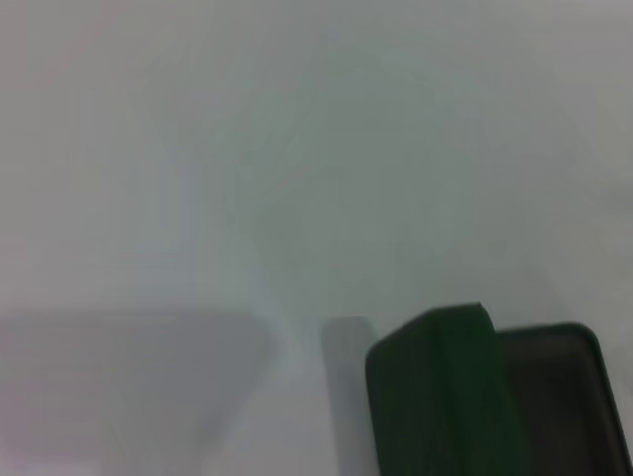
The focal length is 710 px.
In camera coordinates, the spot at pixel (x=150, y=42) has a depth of 0.66 metres.
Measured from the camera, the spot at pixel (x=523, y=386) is 0.63 metres away.
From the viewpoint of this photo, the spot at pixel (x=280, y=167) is 0.64 metres away.
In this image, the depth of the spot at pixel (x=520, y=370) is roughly 0.63 metres.
